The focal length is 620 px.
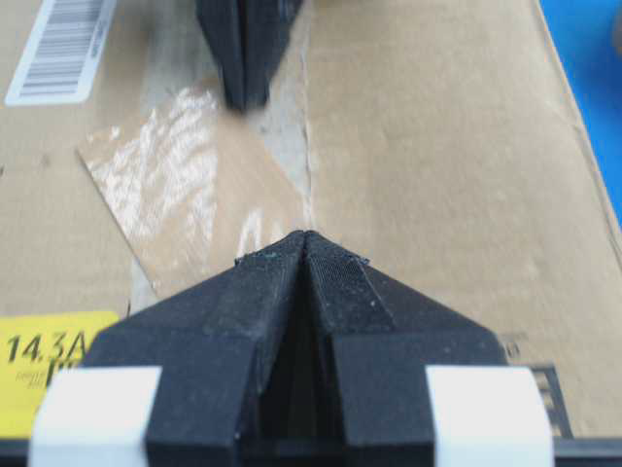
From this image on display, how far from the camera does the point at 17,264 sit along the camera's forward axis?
0.158 metres

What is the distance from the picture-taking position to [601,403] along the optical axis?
13.2 centimetres

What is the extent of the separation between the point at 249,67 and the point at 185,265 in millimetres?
58

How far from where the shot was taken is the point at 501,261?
14.9cm

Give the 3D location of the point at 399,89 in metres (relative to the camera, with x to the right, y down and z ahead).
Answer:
(0.028, -0.039, 0.174)

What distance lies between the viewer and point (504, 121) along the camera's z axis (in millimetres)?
167

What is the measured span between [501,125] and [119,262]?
0.107m

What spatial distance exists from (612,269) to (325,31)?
105 millimetres

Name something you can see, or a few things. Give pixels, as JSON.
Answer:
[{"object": "seams", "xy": [307, 117]}]

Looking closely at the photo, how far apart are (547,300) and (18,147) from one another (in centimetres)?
14.8

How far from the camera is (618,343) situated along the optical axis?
138 millimetres

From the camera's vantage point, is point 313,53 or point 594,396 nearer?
point 594,396

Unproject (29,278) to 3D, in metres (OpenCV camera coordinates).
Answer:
(-0.068, 0.012, 0.156)

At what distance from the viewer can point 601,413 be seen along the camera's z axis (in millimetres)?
131

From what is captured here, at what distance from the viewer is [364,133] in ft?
0.551

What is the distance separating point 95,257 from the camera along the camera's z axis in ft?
0.513
